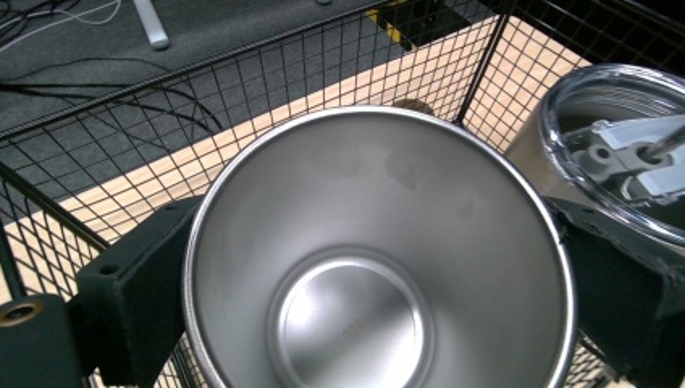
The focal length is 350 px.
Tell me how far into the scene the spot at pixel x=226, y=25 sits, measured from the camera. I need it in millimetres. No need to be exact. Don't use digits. One thousand four hundred eighty-six millimetres
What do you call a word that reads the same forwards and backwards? A word that reads the same forwards and backwards is called a palindrome.
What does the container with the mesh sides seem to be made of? It seems to be made of black metal wire.
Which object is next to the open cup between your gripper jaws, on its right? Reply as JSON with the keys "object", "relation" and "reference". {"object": "tumbler with a clear lid", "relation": "next to", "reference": "open cup"}
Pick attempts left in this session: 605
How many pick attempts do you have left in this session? I have 605 pick attempts left in this session.
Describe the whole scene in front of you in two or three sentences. I'm looking down into an empty, shiny metal cup, with a dark gripper jaw on either side of it. Beside it on the right is another tumbler with a clear lid, and both are within a black wire mesh basket. Beyond the basket there is a grey floor with some cables on it.
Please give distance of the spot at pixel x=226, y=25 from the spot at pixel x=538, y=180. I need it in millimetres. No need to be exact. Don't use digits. One thousand six hundred thirty-three millimetres
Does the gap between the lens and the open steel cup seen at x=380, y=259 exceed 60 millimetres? Yes
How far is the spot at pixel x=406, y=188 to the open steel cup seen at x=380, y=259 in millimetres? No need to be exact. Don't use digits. Twenty-eight millimetres
